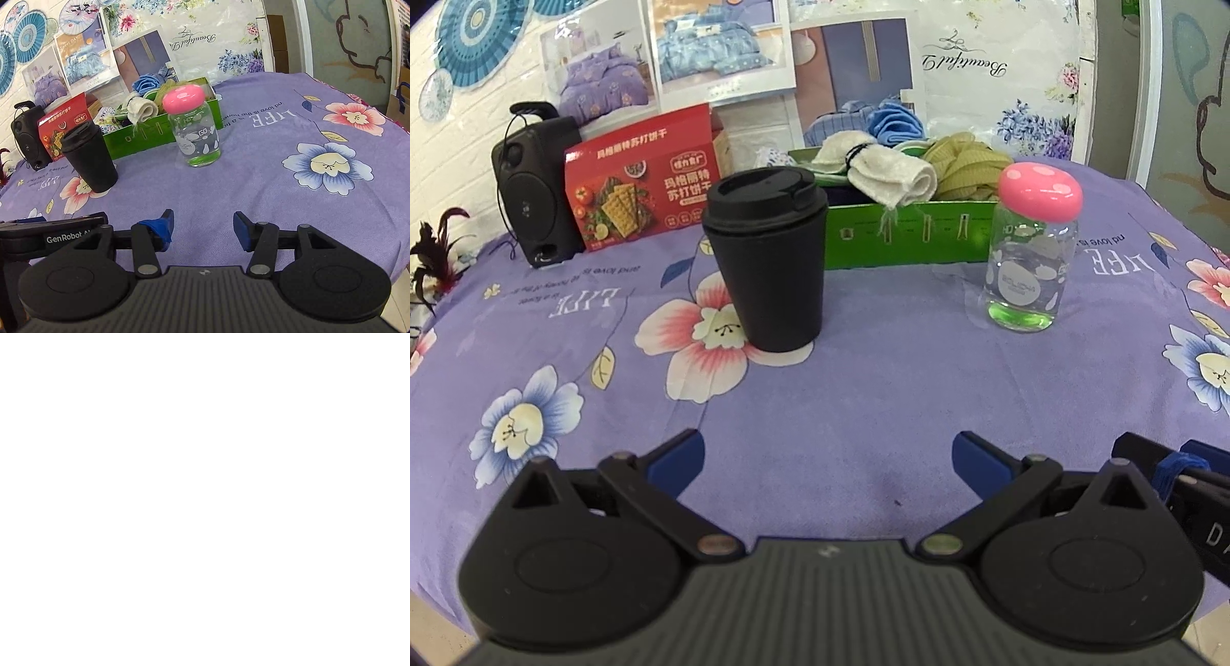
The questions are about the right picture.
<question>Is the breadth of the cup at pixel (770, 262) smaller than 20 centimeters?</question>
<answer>yes</answer>
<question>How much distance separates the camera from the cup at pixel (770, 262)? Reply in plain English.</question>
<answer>I'd estimate 23.5 centimeters.</answer>
